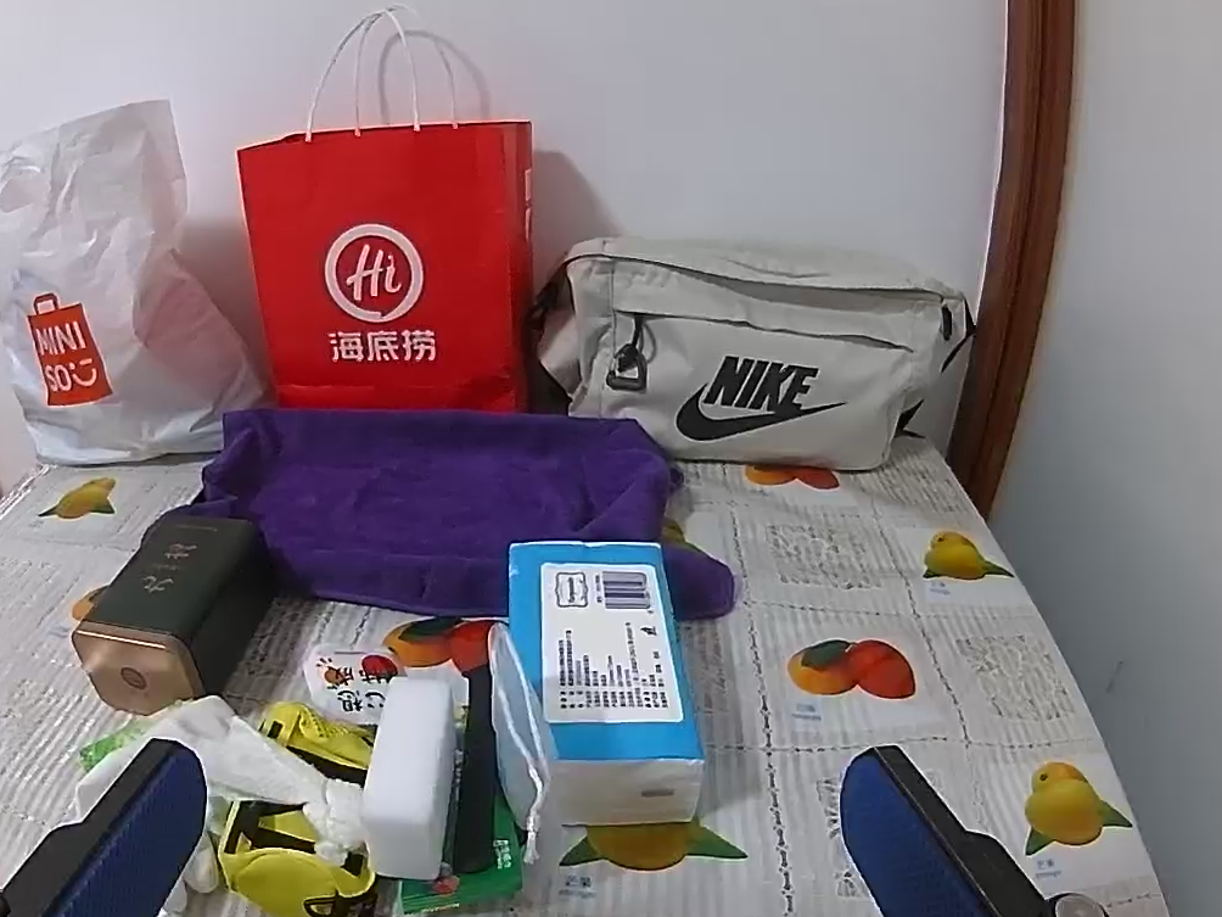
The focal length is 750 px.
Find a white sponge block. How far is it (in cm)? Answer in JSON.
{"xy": [413, 771], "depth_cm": 29.4}
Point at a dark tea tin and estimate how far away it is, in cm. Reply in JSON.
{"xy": [175, 607], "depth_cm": 38.6}
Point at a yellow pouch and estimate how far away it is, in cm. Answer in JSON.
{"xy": [279, 850], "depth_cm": 29.3}
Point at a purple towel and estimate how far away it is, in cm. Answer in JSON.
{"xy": [443, 503], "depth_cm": 57.5}
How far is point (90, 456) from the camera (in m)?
0.634
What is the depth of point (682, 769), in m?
0.317
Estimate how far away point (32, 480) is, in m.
0.635
